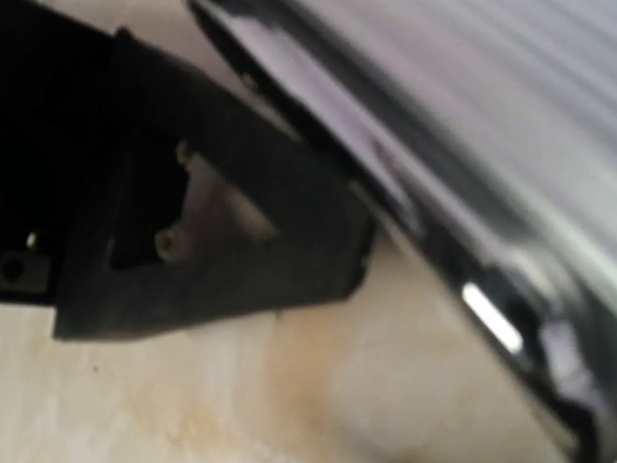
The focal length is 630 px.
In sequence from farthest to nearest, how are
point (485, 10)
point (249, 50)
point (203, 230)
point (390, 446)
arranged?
point (203, 230), point (390, 446), point (249, 50), point (485, 10)

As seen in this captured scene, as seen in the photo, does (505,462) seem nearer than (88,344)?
Yes

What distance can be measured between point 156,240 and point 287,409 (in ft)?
0.15

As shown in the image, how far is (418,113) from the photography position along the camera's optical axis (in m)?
0.07

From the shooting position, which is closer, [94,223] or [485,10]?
[485,10]

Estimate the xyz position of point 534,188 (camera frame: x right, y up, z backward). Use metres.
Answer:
(0.020, 0.004, -0.053)

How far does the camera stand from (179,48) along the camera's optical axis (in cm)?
19.6

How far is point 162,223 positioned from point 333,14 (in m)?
0.07

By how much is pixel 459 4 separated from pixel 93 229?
9.3 centimetres

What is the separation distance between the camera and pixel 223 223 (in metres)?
0.16

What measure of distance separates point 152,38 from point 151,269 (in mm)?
121

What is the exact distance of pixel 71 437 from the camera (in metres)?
0.16

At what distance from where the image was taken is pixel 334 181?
90 mm

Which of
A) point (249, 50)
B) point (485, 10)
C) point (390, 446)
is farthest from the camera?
point (390, 446)

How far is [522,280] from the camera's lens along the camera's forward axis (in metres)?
0.06

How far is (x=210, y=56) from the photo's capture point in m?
0.18

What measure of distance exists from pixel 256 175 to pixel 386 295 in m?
0.04

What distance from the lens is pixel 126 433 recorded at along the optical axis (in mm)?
153

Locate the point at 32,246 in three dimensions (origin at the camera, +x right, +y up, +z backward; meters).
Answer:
(-0.064, -0.004, -0.139)

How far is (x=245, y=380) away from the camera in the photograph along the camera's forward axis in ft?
0.45

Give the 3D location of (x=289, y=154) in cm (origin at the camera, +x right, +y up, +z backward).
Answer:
(-0.3, 1.2, -9.6)

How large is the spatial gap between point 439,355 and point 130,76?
0.08m

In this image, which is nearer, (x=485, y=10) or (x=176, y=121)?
(x=485, y=10)
